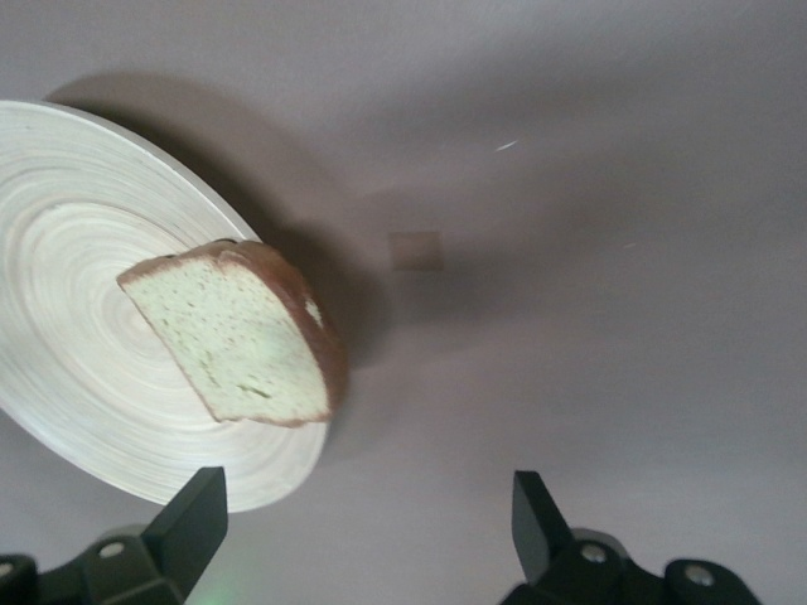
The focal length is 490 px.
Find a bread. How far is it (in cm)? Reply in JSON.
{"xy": [233, 311], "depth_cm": 24.3}
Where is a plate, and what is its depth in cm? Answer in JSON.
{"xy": [96, 202], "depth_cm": 28.8}
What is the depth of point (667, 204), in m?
0.222
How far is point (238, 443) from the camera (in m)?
0.357
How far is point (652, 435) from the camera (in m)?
0.286
